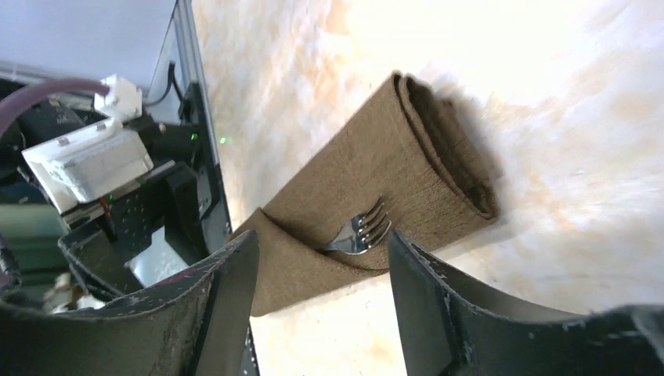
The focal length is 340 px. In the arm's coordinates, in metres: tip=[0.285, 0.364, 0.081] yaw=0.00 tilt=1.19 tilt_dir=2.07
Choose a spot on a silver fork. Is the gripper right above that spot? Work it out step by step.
Silver fork: at (362, 231)
Spot straight below the gripper: (412, 233)
Gap right in the picture ≈ -0.019 m
Gap up in the picture ≈ 0.001 m
Picture right, in the arm's axes = (cos(yaw), sin(yaw)) = (cos(0.00), sin(0.00)) = (1.000, 0.000)
Picture up, in the arm's axes = (-sin(yaw), cos(yaw)) = (0.000, 1.000)
Move = gap right × picture right + gap up × picture up = -0.019 × (1.000, 0.000) + 0.001 × (0.000, 1.000) = (-0.019, 0.001) m
Target = tip + move = (0.285, 0.364) + (-0.019, 0.001) = (0.266, 0.365) m
Length of the move = √((-0.019)² + 0.001²) = 0.019 m
Lined up (within 0.02 m)? 0.019 < 0.02, so yes
